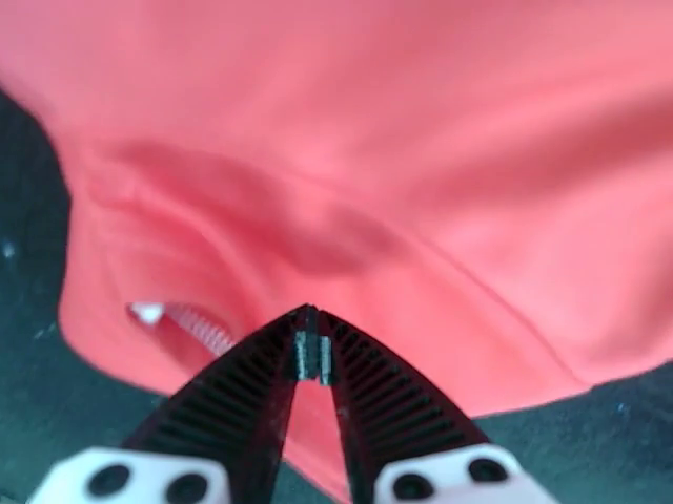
camera depth of the point at (x=513, y=18) (cm) = 10.0
more remote of the point at (x=549, y=70) and the point at (x=652, y=411) = point at (x=652, y=411)
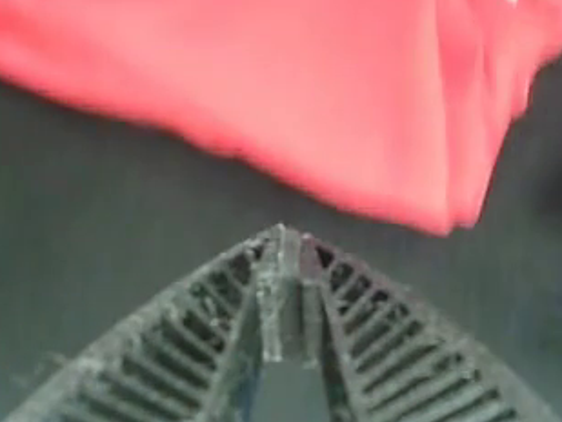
camera depth of the point at (x=341, y=66) (cm) = 24.8
more remote of the point at (x=4, y=200) and the point at (x=379, y=373) = point at (x=4, y=200)
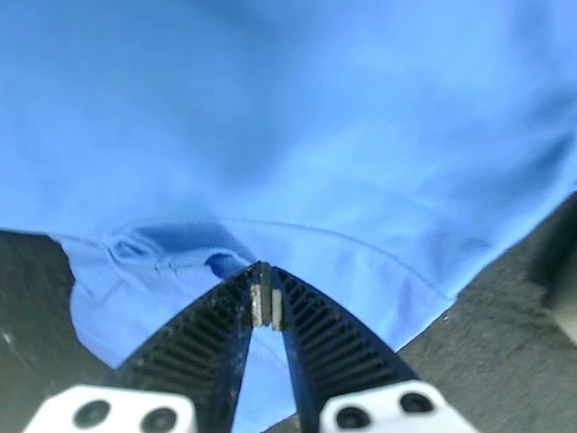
camera depth of the point at (x=32, y=266) (cm) = 17.2
more remote of the point at (x=521, y=20) and the point at (x=349, y=259) = point at (x=349, y=259)
